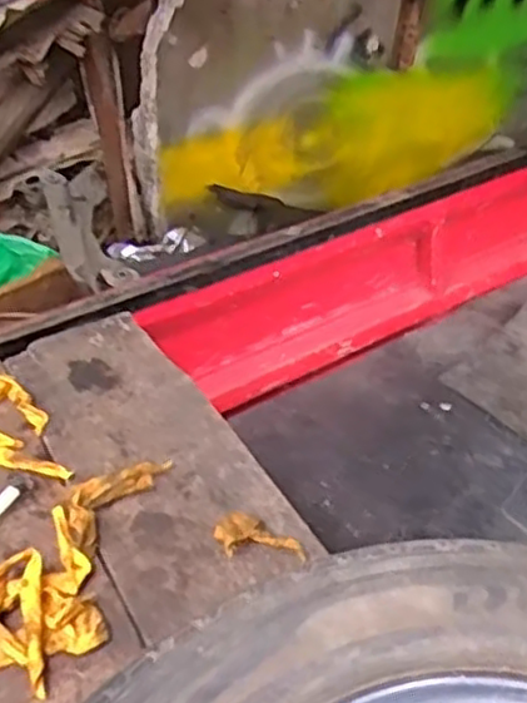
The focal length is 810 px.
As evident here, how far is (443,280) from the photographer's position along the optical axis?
1502mm

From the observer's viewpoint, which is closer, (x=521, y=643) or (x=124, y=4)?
(x=521, y=643)

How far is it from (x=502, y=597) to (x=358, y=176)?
1.660 m

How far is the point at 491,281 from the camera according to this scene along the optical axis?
158.5 cm

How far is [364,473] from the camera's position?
1255 mm

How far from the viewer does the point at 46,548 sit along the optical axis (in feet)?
2.559

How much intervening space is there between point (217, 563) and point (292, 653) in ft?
0.850

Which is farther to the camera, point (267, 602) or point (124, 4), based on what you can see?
point (124, 4)

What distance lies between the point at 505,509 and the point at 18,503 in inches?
26.54

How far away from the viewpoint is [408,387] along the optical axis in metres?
1.401

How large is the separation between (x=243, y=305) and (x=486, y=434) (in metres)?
0.447

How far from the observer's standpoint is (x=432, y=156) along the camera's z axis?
2115 mm

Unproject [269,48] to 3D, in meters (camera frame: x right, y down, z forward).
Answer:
(0.013, -0.655, 1.719)

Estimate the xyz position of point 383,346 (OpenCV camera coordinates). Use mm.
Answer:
(220, -10, 1468)

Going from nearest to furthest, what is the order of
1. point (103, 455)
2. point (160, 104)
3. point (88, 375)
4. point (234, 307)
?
point (103, 455), point (88, 375), point (234, 307), point (160, 104)

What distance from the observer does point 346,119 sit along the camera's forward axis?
6.353ft

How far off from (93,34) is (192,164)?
13.16 inches

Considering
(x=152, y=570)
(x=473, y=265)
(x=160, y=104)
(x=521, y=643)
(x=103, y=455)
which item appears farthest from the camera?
(x=160, y=104)

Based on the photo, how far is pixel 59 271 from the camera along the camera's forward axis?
1527mm

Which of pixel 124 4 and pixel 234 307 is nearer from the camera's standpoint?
pixel 234 307

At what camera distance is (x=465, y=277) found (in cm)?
153.9

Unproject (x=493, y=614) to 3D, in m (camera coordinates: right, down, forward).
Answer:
(0.144, 0.164, 0.507)

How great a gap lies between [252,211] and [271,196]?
60 millimetres
